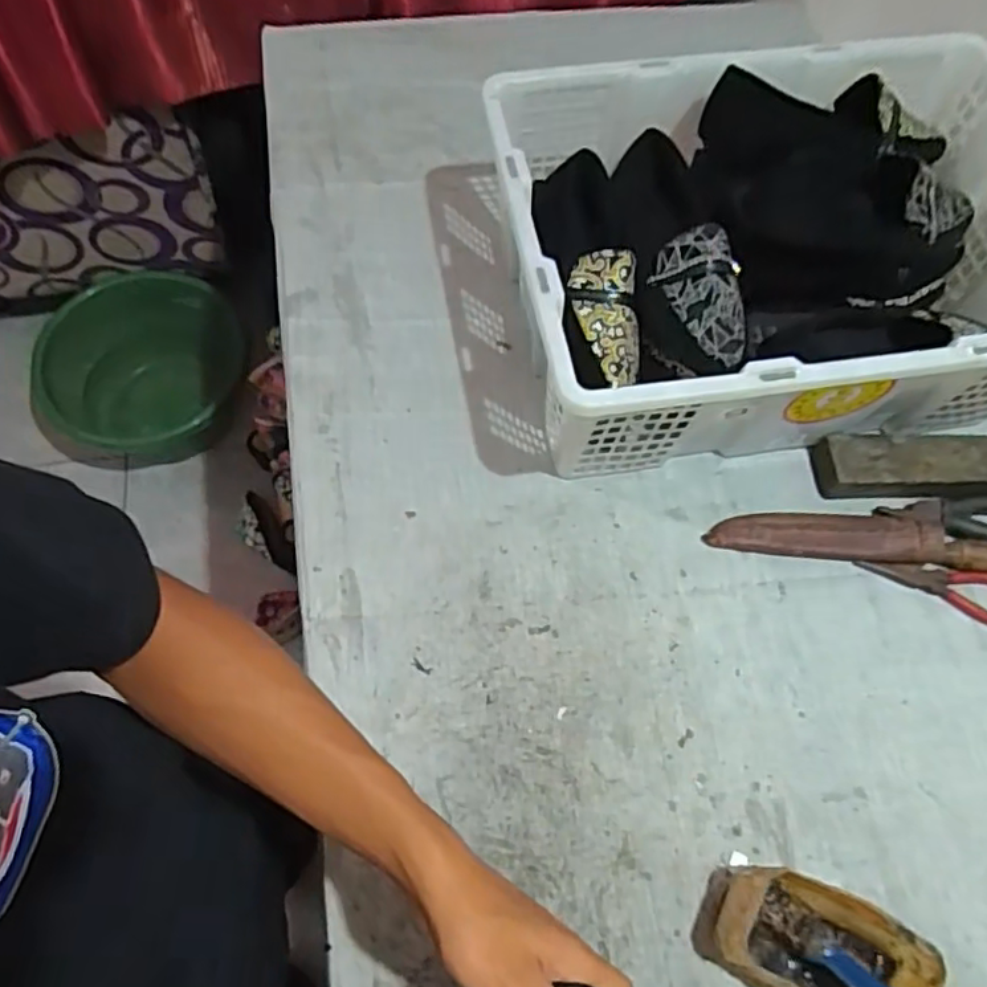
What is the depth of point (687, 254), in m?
0.625
